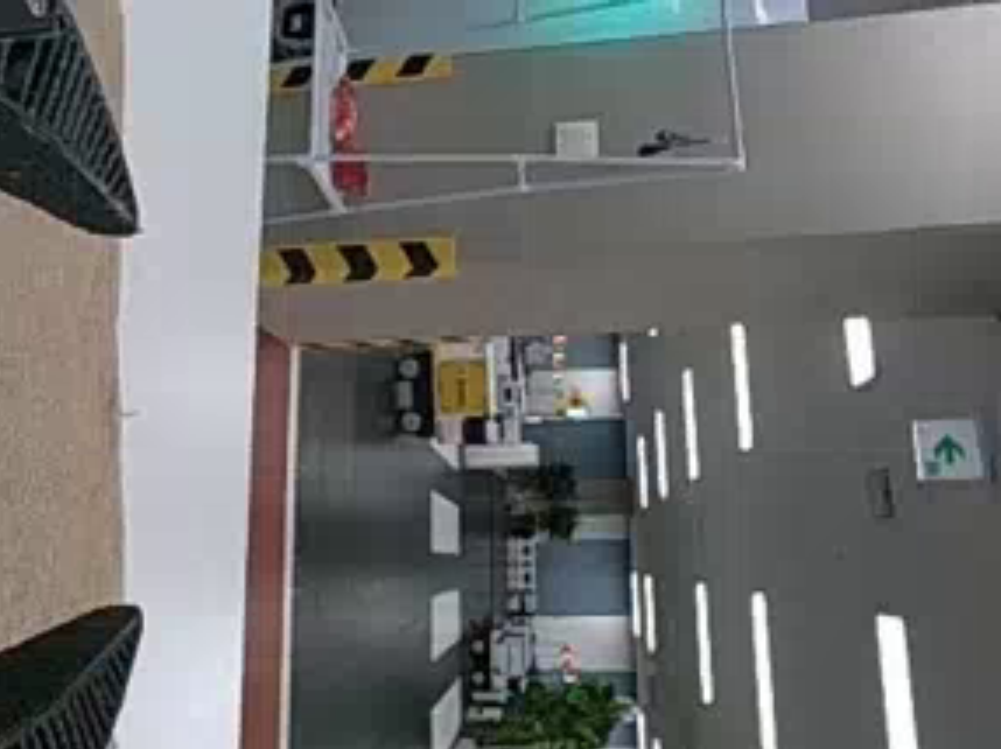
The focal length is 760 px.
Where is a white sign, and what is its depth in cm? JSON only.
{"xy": [943, 439], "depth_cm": 280.9}
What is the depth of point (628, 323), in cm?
281.2
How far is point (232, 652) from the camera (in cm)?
58.7
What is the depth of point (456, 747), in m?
7.403
